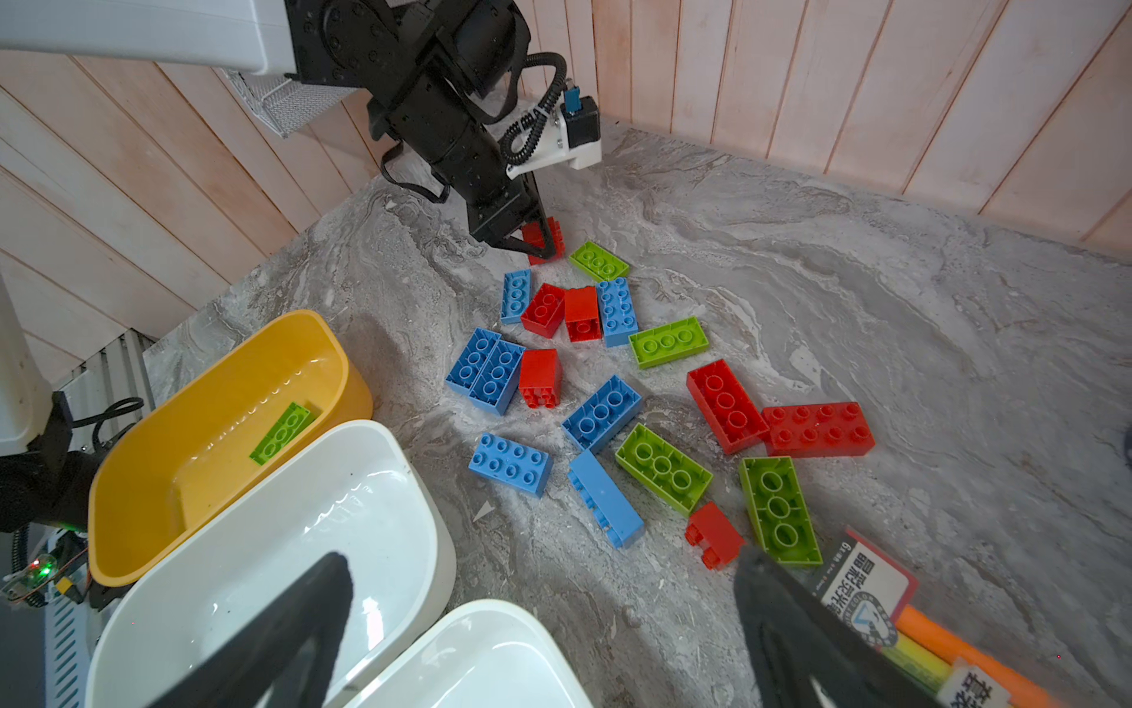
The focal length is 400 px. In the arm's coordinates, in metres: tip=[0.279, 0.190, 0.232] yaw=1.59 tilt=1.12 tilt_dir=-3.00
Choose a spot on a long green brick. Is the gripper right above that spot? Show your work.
Long green brick: pixel (662, 468)
Spot straight below the gripper: (612, 629)
Gap right in the picture: about 0.050 m
Gap up in the picture: about 0.096 m
Picture right, in the arm's axes = (cos(yaw), sin(yaw)) = (cos(1.59), sin(1.59)) = (-0.019, 1.000)
Picture up, in the arm's axes = (-sin(yaw), cos(yaw)) = (-1.000, -0.019)
Move = gap right * picture right + gap up * picture up = 0.050 * (-0.019, 1.000) + 0.096 * (-1.000, -0.019) = (-0.097, 0.048) m
New position = tip + move = (0.279, 0.190) + (-0.097, 0.048) = (0.182, 0.238) m
Length of the move = sqrt((-0.097)^2 + 0.048^2) = 0.108 m
Lined up (within 0.02 m)? 0.108 >= 0.02, so no
